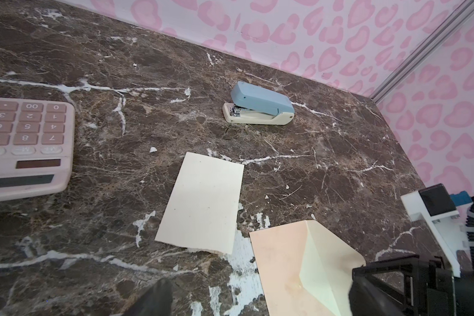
To line the pink calculator up horizontally with the envelope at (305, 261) in the image, which way should it slide, left or right? Format: JSON
Answer: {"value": "right"}
If the blue-grey stapler and the pink calculator swapped places, would the blue-grey stapler end up farther from the camera than it is now? Format: JSON
Answer: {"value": "no"}
If the camera were pointing due north, would the blue-grey stapler be west or east of the pink calculator? Format: JSON
Answer: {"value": "east"}
Discarding the one that sits lower in the picture, which of the envelope or the blue-grey stapler is kept? Format: JSON
Answer: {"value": "the blue-grey stapler"}
A robot ignoring depth compares the image sizes of the pink calculator and the blue-grey stapler. Would it underestimate or overestimate the true size of the blue-grey stapler relative to the pink calculator? Format: JSON
Answer: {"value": "underestimate"}
